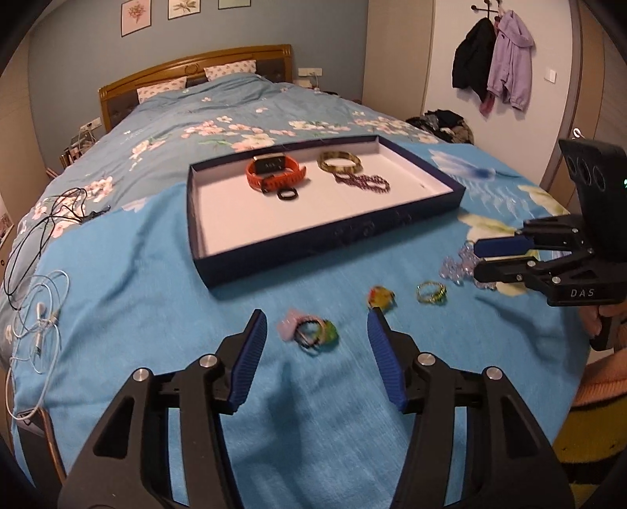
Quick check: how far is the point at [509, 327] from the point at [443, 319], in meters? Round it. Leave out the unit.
0.07

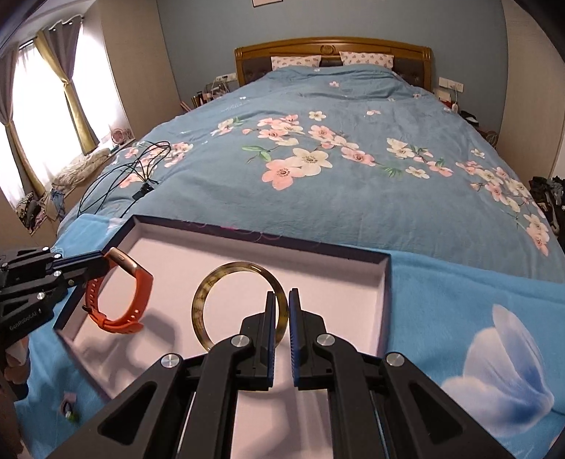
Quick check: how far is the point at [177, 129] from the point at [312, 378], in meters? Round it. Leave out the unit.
1.18

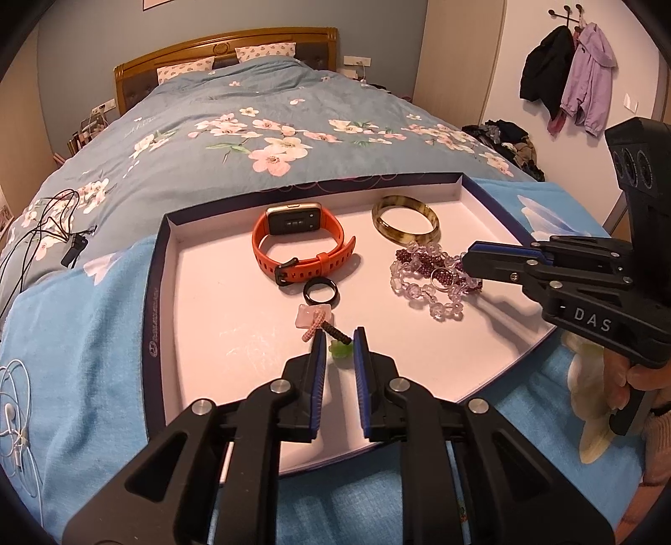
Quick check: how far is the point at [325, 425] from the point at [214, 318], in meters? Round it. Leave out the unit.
0.09

